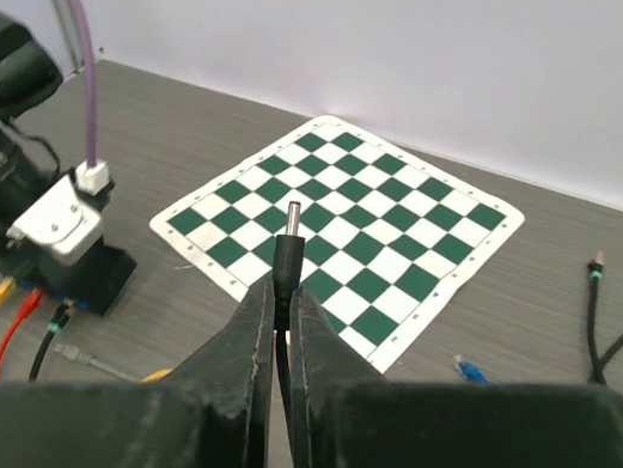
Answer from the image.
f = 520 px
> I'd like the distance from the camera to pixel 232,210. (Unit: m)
0.646 meters
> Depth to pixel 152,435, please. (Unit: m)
0.032 meters
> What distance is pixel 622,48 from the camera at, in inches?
22.2 inches
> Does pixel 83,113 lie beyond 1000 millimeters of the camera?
no
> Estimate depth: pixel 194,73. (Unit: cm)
86.1 centimeters
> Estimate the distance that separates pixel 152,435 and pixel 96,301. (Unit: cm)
50.9 centimeters
